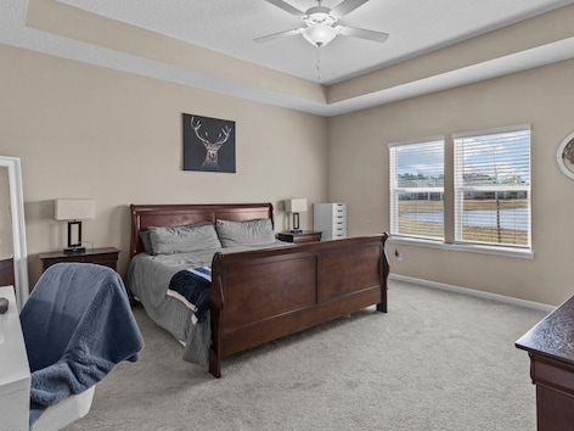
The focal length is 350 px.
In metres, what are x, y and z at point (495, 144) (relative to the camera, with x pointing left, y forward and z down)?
(-2.60, 4.09, -0.88)

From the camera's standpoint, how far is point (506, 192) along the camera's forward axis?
4.03 metres

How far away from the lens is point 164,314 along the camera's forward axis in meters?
3.28

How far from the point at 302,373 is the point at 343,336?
2.43 feet

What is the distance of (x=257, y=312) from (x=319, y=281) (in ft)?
2.27

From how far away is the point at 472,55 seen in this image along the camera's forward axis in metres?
3.58

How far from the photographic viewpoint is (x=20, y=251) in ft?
11.8

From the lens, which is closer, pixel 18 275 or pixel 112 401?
pixel 112 401

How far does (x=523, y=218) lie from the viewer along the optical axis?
391 cm

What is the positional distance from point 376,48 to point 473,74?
3.96 feet

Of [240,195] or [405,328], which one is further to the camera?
[240,195]

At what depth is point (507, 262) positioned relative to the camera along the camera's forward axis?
400 centimetres

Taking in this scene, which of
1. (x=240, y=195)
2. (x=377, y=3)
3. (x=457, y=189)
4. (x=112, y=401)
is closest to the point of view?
(x=112, y=401)

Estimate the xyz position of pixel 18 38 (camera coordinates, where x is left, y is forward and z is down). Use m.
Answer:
(2.48, 3.48, -1.66)

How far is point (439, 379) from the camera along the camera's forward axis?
8.07 ft

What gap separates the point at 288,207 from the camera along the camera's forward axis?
5.64 meters

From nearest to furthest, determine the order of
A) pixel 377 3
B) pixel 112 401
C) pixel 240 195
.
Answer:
1. pixel 112 401
2. pixel 377 3
3. pixel 240 195

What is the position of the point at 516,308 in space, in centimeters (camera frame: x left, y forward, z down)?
(-263, 381, 106)

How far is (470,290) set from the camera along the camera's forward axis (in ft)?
14.3

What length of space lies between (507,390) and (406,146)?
3608mm

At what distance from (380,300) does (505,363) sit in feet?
4.63

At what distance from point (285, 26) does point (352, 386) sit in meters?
3.35

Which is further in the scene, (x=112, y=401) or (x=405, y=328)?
(x=405, y=328)
